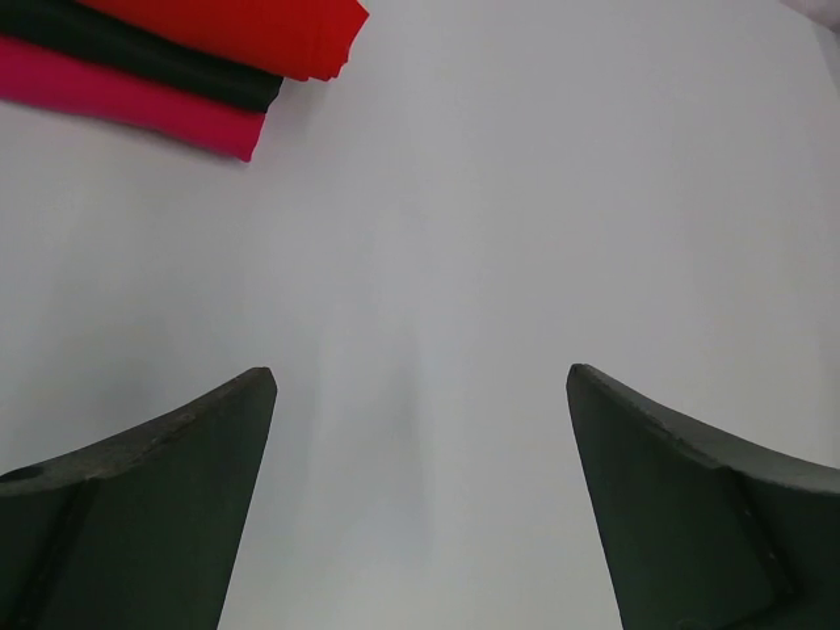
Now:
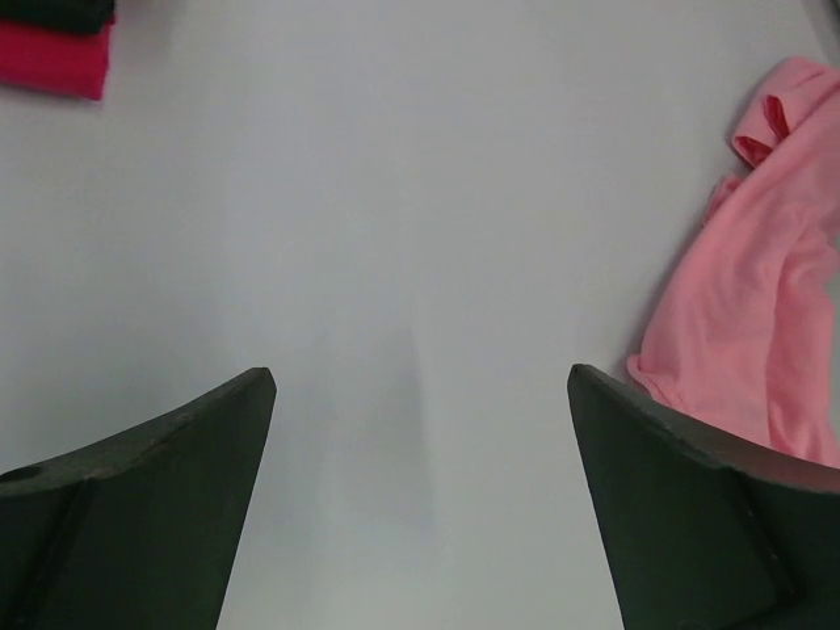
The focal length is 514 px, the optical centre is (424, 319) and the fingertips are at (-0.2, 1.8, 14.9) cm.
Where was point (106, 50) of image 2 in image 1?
[262, 123]
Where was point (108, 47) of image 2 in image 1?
[263, 121]
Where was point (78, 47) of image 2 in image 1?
[245, 121]
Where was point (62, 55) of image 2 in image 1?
[232, 125]
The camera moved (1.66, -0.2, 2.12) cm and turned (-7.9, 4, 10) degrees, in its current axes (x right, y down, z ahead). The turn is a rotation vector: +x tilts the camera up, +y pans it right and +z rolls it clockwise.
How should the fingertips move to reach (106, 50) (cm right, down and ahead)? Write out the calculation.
Match in image 1: (262, 123)
Lens distortion: small
With the camera's turn undone = (262, 123) rotated by (7.9, -4, -10) degrees = (169, 68)
Shift in x = 169 - 106 = 63 px
Pixels from centre = 169 - 424 = -255 px
Depth = (focal length × move right - pixels from centre × move ahead) / shift = (514 × 1.66 - (-255) × 2.12) / 63 = (853.24 - (-540.6)) / 63 = 1393.84 / 63 = 22.1 cm
Right of the camera ≈ -13.8 cm
Down from the camera ≈ -11.7 cm
Offset = (right, down, depth) - fingertips = (-13.8, -11.7, 22.1) - (-0.2, 1.8, 14.9) = (-13.6, -13.5, 7.2) cm
Between the fingers? no
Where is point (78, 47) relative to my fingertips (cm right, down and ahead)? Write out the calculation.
Match in image 1: (245, 121)
Lens distortion: small
With the camera's turn undone = (245, 121) rotated by (7.9, -4, -10) degrees = (149, 69)
Shift in x = 149 - 78 = 71 px
Pixels from centre = 149 - 424 = -275 px
Depth = (focal length × move right - pixels from centre × move ahead) / shift = (514 × 1.66 - (-275) × 2.12) / 71 = (853.24 - (-583)) / 71 = 1436.24 / 71 = 20.2 cm
Right of the camera ≈ -13.8 cm
Down from the camera ≈ -10.7 cm
Offset = (right, down, depth) - fingertips = (-13.8, -10.7, 20.2) - (-0.2, 1.8, 14.9) = (-13.6, -12.5, 5.3) cm
Between the fingers? no
